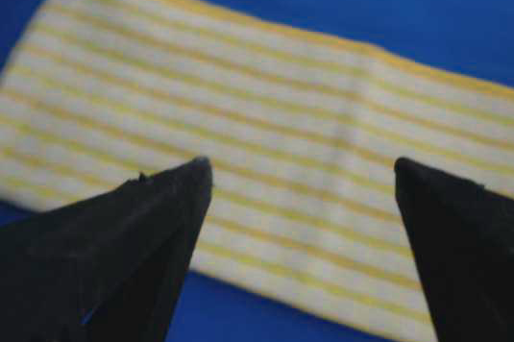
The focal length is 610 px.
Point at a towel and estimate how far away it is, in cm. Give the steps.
Position in the image: (318, 164)
Endpoints: (264, 295), (342, 39)
Apparent size = √((342 - 264)² + (295 - 39)²) = 268 px
Real size ≈ 13.4 cm
Depth = focal length · real size / apparent size = 610 · 13.4 / 268 = 30.5 cm
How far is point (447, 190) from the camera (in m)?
0.121
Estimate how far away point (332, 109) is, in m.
0.299
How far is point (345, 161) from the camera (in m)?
0.289
